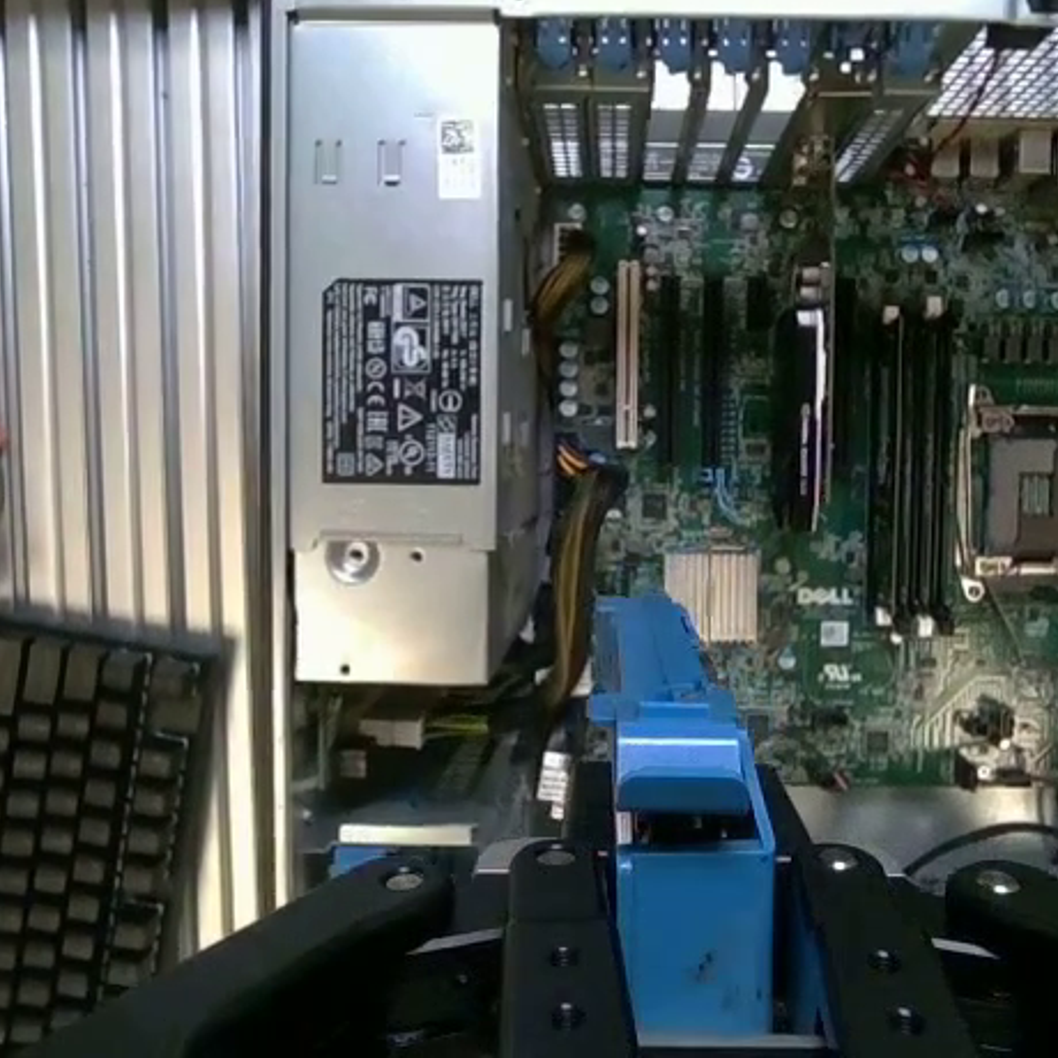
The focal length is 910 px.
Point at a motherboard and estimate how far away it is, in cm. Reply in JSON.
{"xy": [957, 596], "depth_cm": 43.8}
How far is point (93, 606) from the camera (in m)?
0.465
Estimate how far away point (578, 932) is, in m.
0.092
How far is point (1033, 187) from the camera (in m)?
0.416
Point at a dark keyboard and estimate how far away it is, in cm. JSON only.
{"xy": [58, 829], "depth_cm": 43.4}
